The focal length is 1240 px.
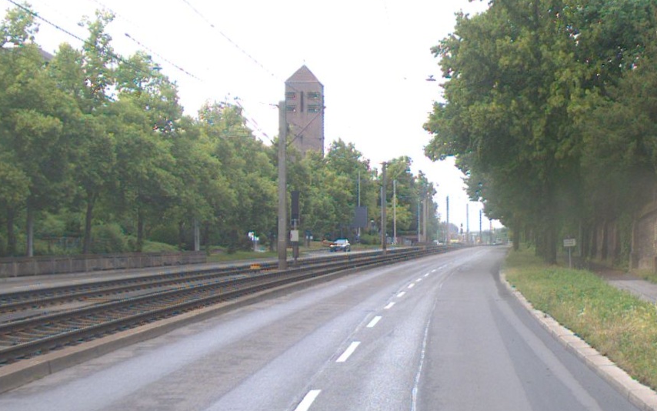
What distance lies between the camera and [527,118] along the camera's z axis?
182 feet

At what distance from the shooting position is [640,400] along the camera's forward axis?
11.4m

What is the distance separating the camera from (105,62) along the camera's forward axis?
2755 inches

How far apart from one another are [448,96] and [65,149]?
18.2 m

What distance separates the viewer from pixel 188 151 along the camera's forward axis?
8109 centimetres

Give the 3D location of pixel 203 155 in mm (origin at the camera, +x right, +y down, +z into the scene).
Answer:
(-7830, -3037, 80525)

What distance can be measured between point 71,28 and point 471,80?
25079 millimetres

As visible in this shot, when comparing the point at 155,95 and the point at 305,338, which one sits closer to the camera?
the point at 305,338

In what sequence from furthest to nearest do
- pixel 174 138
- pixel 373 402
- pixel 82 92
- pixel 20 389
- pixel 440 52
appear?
pixel 174 138 → pixel 82 92 → pixel 440 52 → pixel 20 389 → pixel 373 402

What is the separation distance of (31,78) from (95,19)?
1209cm

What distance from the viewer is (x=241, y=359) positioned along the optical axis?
55.2 feet

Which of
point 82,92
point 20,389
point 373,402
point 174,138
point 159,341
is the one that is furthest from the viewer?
point 174,138

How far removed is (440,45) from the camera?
57472 millimetres

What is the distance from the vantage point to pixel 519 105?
56.0 metres

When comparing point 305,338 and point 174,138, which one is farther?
point 174,138

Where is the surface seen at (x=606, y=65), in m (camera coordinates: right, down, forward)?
(12.59, -6.11, 55.56)

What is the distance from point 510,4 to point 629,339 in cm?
4186

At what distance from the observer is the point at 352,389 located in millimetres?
13267

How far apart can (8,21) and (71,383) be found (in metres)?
48.4

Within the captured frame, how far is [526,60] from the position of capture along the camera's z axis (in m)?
55.1

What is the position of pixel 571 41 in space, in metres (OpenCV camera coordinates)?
(12.54, -8.10, 63.31)

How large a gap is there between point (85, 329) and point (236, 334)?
362 cm

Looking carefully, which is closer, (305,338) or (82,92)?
(305,338)
